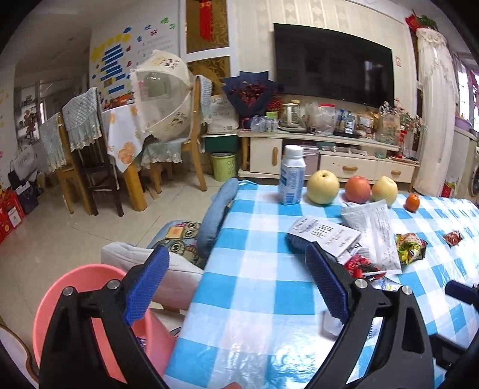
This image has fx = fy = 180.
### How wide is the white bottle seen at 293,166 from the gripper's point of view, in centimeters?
5.3 centimeters

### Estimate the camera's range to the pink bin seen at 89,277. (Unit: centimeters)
18.6 centimeters

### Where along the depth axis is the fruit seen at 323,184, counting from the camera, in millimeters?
389 millimeters

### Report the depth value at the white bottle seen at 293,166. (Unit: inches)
14.8 inches

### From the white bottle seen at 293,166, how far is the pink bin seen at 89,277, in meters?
0.431 meters

